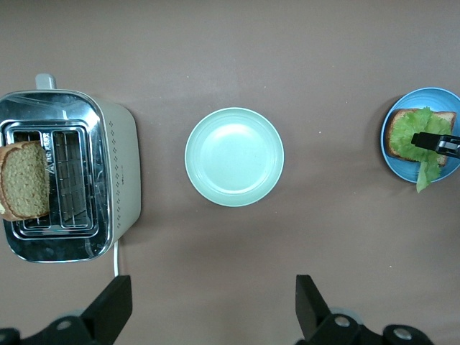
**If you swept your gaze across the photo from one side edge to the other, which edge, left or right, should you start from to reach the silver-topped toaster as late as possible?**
right

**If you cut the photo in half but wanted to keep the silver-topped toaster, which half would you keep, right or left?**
left

